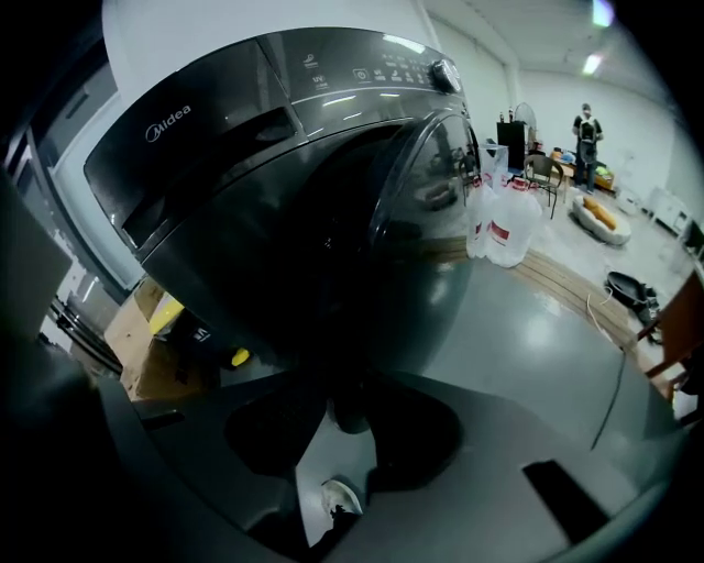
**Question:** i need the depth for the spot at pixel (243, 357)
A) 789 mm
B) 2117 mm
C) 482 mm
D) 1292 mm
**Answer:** A

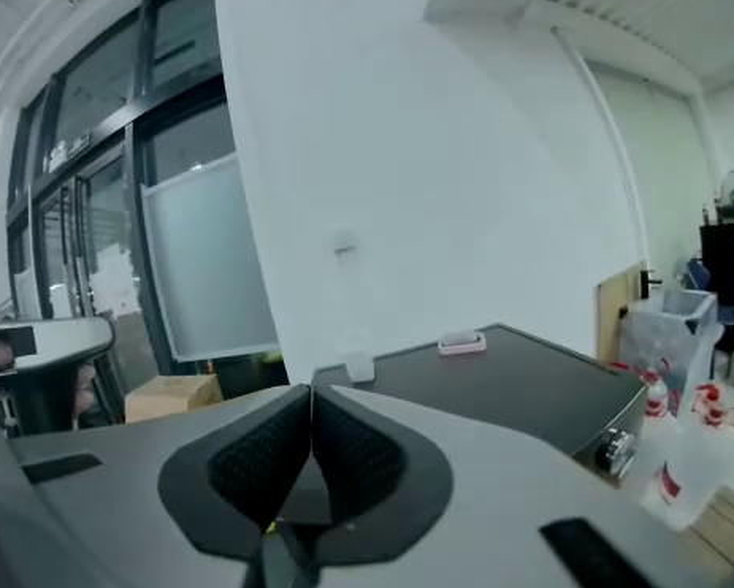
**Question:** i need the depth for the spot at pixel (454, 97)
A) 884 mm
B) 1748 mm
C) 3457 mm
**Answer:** A

